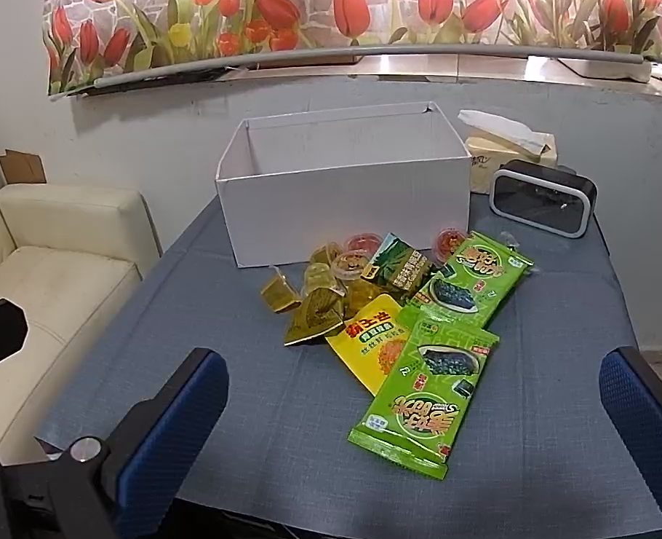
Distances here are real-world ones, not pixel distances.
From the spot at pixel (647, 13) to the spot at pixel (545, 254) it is 52 cm.
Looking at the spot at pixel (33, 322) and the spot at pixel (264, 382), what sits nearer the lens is the spot at pixel (264, 382).
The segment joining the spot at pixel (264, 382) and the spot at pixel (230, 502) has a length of 12 cm.
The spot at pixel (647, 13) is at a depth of 54 cm.
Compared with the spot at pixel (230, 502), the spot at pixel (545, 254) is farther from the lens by 18 cm.
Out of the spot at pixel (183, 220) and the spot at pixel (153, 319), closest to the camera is the spot at pixel (153, 319).
